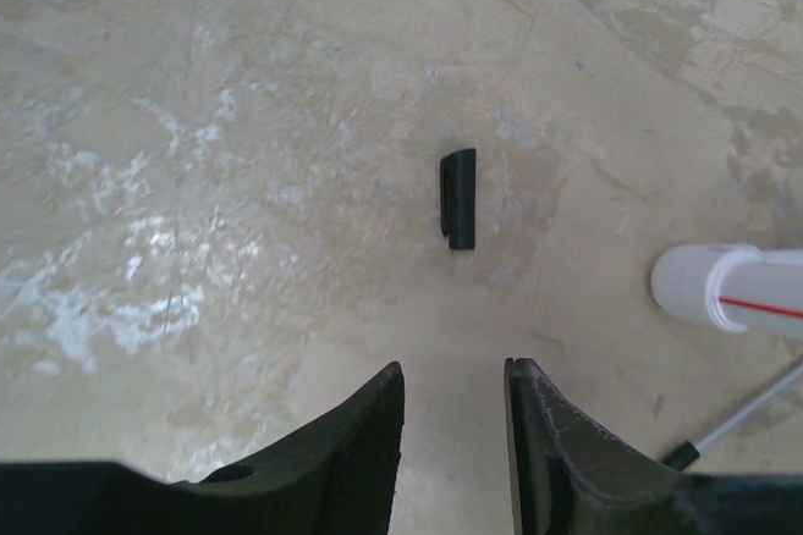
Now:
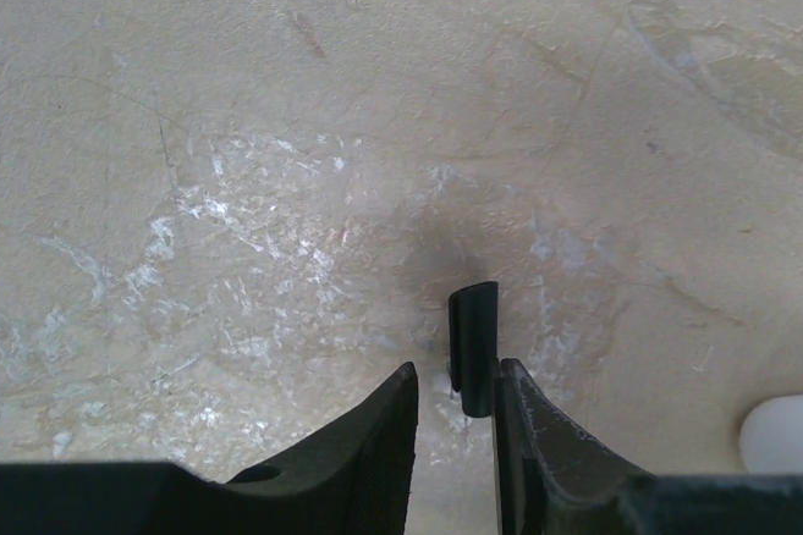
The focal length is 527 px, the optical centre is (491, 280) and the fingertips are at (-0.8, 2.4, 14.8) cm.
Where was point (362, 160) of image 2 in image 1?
[378, 58]
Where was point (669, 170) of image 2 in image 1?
[591, 83]
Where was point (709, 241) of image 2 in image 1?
[621, 136]
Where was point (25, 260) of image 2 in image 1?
[119, 114]
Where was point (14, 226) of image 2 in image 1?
[114, 87]
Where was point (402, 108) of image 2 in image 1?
[408, 24]
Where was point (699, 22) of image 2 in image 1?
out of view
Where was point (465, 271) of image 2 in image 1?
[450, 145]
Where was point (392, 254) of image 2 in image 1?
[398, 129]
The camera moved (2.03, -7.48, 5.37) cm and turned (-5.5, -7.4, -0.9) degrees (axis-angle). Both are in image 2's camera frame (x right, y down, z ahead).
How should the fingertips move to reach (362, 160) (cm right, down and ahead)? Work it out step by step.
In image 1: (378, 58)
Lens distortion: small
Corrected for the turn = (378, 58) rotated by (5.5, 7.4, 0.9) degrees = (448, -1)
Disparity in y = -1 - 160 = -161 px
Pixels from centre = -1 - 280 = -281 px
Depth = (focal length * move down - pixels from centre * move ahead) / disparity = (527 * (-7.48) - (-281) * 5.37) / (-161) = (-3941.96 - (-1508.97)) / (-161) = -2432.99 / (-161) = 15.1 cm
Right of the camera = (x - centre x) * depth / focal length = (362 - 491) * 15.1 / 527 = -3.7 cm
Down from the camera = (y - centre y) * depth / focal length = (160 - 280) * 15.1 / 527 = -3.4 cm
From the fingertips = (right, down, depth) - fingertips = (-3.7, -3.4, 15.1) - (-0.8, 2.4, 14.8) = (-2.9, -5.8, 0.3) cm
Between the fingers? no
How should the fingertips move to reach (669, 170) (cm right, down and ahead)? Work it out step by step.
In image 1: (591, 83)
Lens distortion: small
Corrected for the turn = (591, 83) rotated by (5.5, 7.4, 0.9) degrees = (674, 17)
Disparity in y = 17 - 170 = -153 px
Pixels from centre = 17 - 280 = -263 px
Depth = (focal length * move down - pixels from centre * move ahead) / disparity = (527 * (-7.48) - (-263) * 5.37) / (-153) = (-3941.96 - (-1412.31)) / (-153) = -2529.65 / (-153) = 16.5 cm
Right of the camera = (x - centre x) * depth / focal length = (669 - 491) * 16.5 / 527 = 5.6 cm
Down from the camera = (y - centre y) * depth / focal length = (170 - 280) * 16.5 / 527 = -3.4 cm
From the fingertips = (right, down, depth) - fingertips = (5.6, -3.4, 16.5) - (-0.8, 2.4, 14.8) = (6.4, -5.8, 1.7) cm
Between the fingers? no
